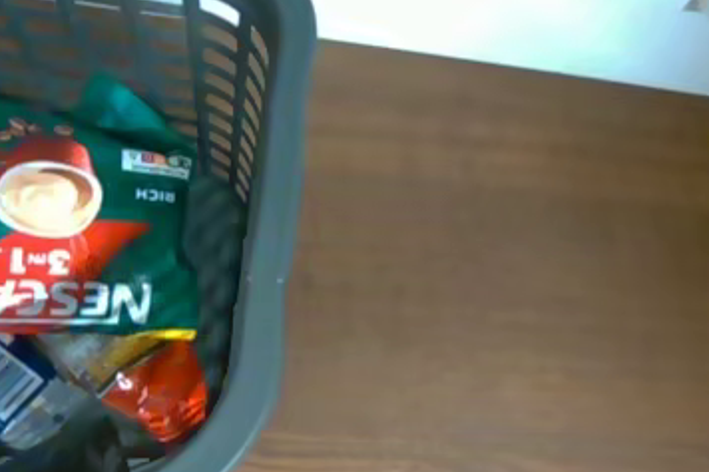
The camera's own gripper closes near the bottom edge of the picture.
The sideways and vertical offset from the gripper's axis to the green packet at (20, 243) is 25.4 centimeters to the left and 10.3 centimeters down.
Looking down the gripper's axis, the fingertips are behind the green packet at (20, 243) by 26.4 centimeters.
